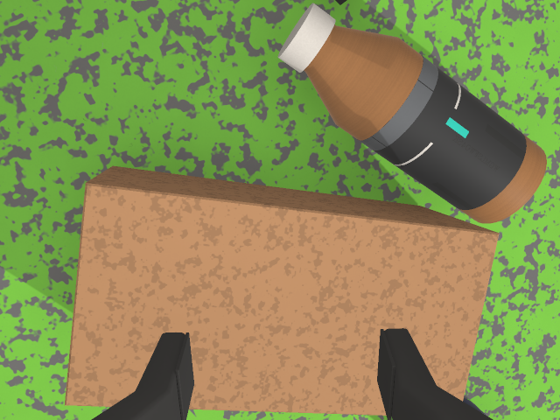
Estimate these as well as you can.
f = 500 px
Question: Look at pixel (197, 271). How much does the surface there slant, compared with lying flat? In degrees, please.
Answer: roughly 0°

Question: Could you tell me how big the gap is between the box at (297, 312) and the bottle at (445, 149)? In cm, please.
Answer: roughly 0.7 cm

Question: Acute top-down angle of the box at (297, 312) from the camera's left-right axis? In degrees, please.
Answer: roughly 9°

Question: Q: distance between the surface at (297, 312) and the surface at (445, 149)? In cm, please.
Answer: roughly 10.7 cm

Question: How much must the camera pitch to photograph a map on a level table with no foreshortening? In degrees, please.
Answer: roughly 15°

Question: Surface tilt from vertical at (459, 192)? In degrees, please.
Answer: roughly 35°

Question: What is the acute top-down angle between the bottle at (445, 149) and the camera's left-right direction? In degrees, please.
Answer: roughly 33°

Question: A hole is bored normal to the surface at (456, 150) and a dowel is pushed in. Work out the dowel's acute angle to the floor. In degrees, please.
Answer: roughly 72°

